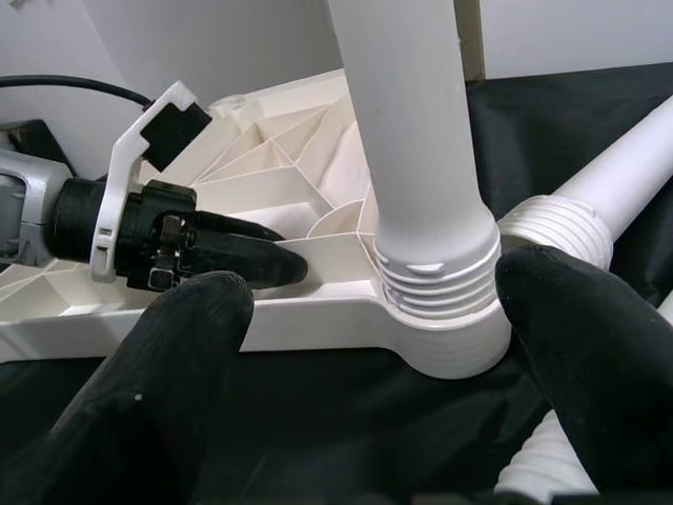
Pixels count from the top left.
Tell me how much more distant the threaded collar at [436, 278] is than pixel [207, 335]. About 95mm.
Please tell me the depth of pixel [473, 351] as seen from the camera. About 188mm.
Which of pixel [284, 193] and pixel [651, 398] is at the front, depth-wise? Pixel [651, 398].
How far does the threaded collar at [436, 278] sit from pixel [423, 309]? About 19mm.
Pixel [134, 360] and pixel [423, 309]: which of them is farther from the lens? Pixel [423, 309].
